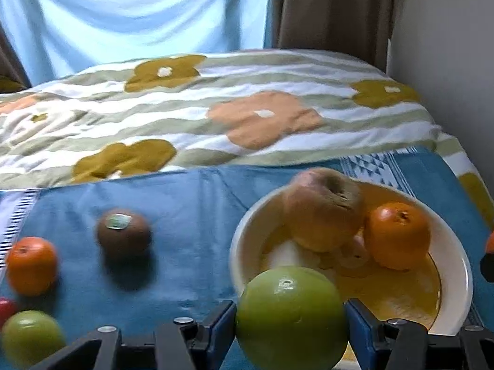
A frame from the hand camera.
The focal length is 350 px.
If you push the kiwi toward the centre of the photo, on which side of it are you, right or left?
left
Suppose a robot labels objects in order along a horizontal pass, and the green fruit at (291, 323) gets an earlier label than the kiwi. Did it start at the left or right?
right
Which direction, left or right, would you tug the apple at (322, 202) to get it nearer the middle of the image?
left
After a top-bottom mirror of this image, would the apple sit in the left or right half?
right
